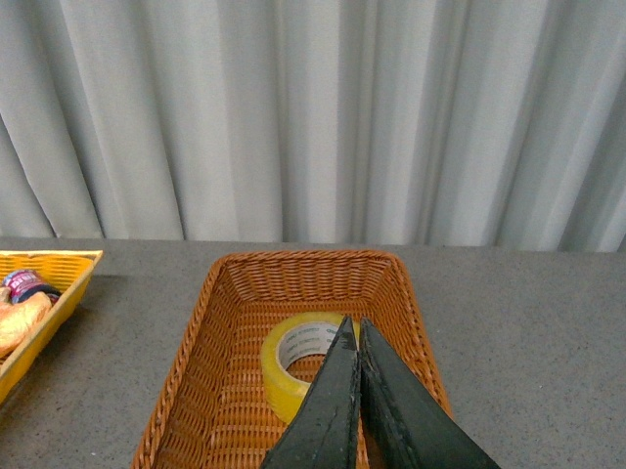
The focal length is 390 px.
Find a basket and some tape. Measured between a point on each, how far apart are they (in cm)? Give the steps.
Basket: pixel (211, 420), depth ~ 36.7 cm
Tape: pixel (305, 334), depth ~ 41.5 cm
Offset in the image plane ~ 11.3 cm
Depth offset = 41.5 - 36.7 = 4.8 cm
Total distance = sqrt(offset in the image plane**2 + depth offset**2) = sqrt(11.3**2 + 4.8**2) = 12.3 cm
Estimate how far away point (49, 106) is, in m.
0.558
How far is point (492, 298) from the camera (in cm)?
54.5
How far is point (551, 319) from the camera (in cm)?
50.7
